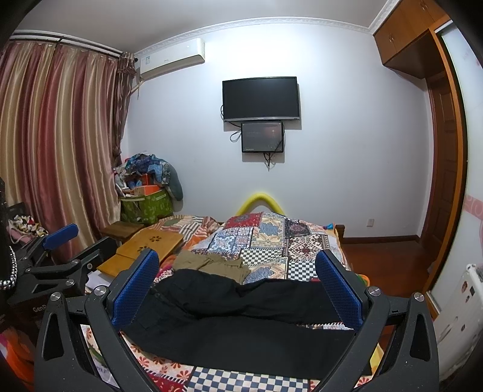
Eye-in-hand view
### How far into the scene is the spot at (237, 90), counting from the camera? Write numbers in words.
One hundred fifty-eight centimetres

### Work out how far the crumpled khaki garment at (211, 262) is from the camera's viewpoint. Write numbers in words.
Seventy-six centimetres

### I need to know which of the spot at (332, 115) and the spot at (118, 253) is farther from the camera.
The spot at (332, 115)

